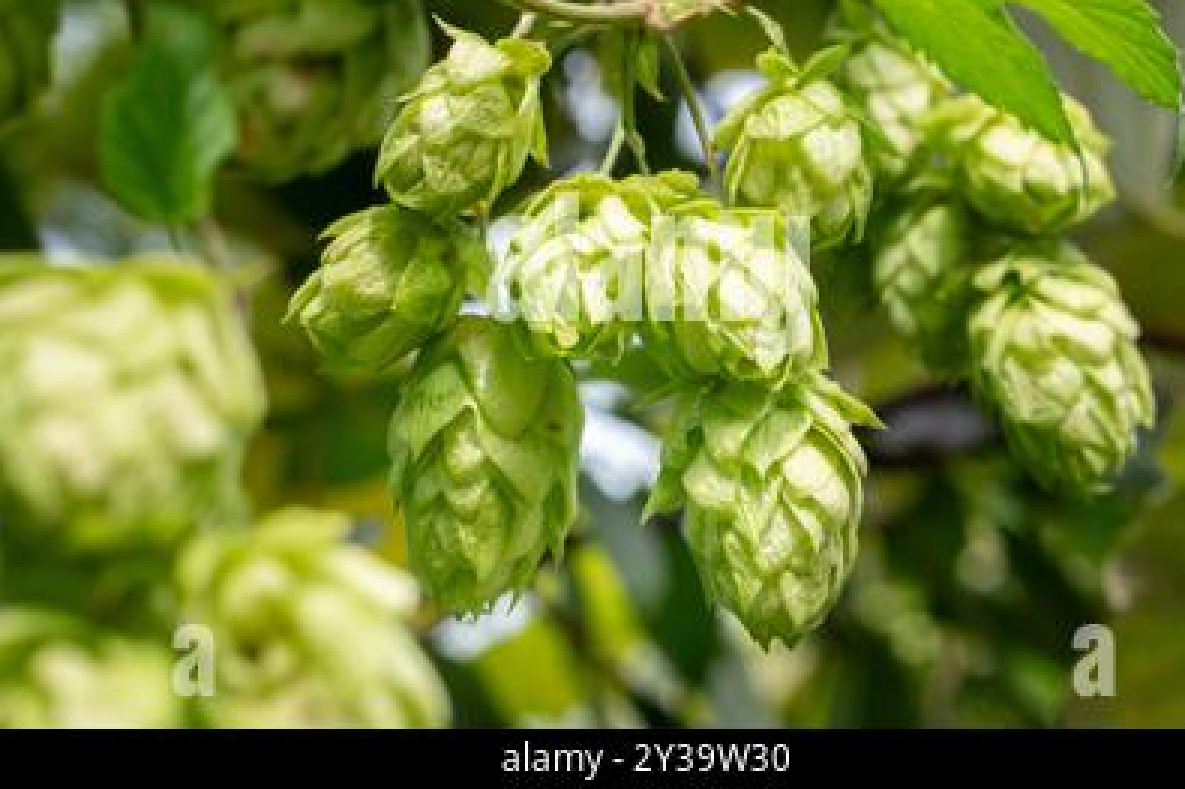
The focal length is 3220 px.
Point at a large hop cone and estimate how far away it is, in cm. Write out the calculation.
Position in the image: (484, 463)
Endpoints: (475, 610), (493, 322)
Size in the image = sqrt((493 - 475)^2 + (610 - 322)^2) = 289 px
Real size ≈ 3.8 cm
Distance = focal length * real size / size in the image = 3220 * 3.8 / 289 = 42.3 cm
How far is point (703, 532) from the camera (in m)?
0.424
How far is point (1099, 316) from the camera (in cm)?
48.3
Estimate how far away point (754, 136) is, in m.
0.435
